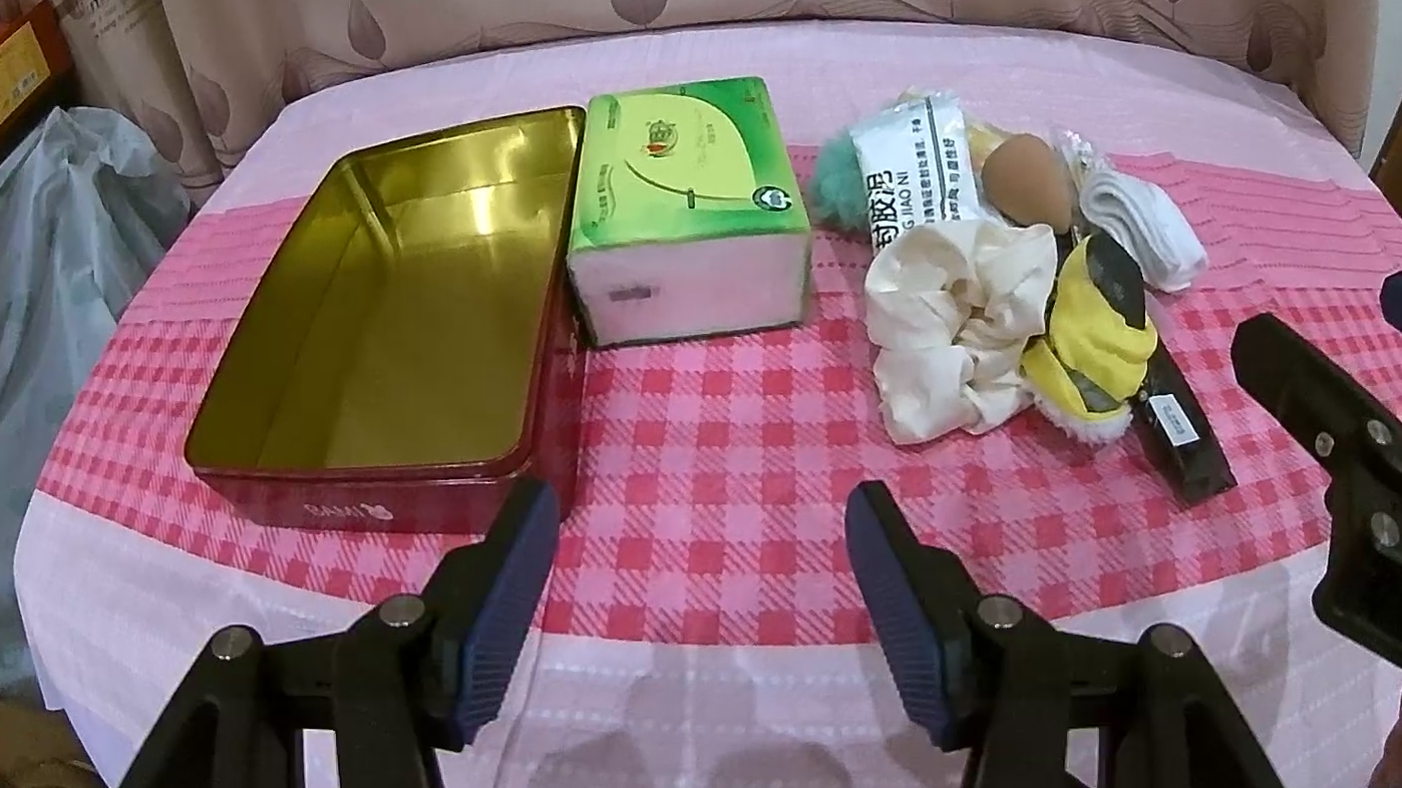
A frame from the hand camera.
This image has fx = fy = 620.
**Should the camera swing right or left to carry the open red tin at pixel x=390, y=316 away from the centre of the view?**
Right

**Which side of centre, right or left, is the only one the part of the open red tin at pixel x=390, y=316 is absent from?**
Right

